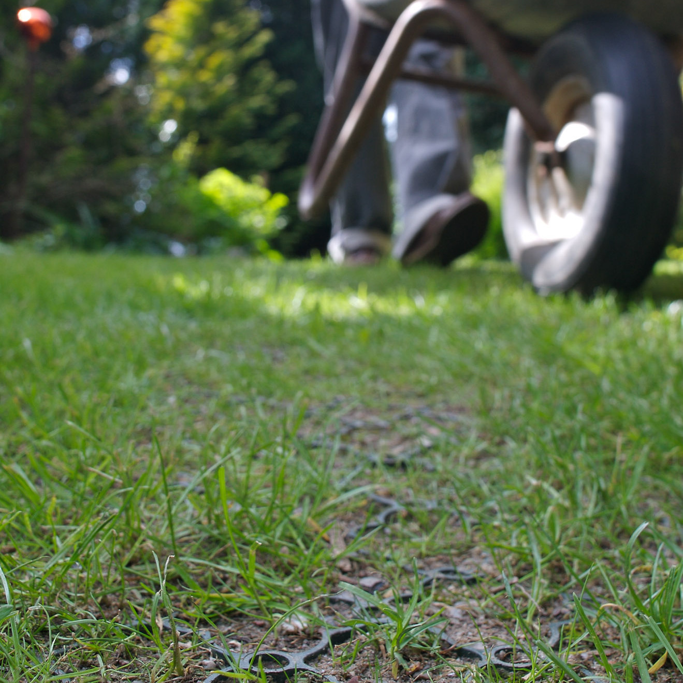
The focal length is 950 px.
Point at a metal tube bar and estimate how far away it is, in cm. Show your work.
Location: (444, 80)
Endpoints: (361, 64), (500, 91)
Span in pixels = √((500 − 361)² + (91 − 64)²) = 142 px
Real span ≈ 21.8 cm
Distance = focal length × real span / span in pixels = 950 × 21.8 / 142 = 145.8 cm
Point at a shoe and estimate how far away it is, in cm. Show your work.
Location: (446, 231)
Endpoints: (401, 262), (485, 203)
Span in pixels = √((485 − 401)² + (262 − 203)²) = 103 px
Real span ≈ 17.5 cm
Distance = focal length × real span / span in pixels = 950 × 17.5 / 103 = 161.4 cm
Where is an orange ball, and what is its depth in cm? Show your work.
Location: (34, 25)
Endpoints: (26, 6), (42, 42)
Span in pixels = √((42 − 26)² + (42 − 6)²) = 39 px
Real span ≈ 10.0 cm
Distance = focal length × real span / span in pixels = 950 × 10.0 / 39 = 243.6 cm
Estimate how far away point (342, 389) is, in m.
1.045
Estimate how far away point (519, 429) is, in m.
0.953
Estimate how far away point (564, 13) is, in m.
1.286
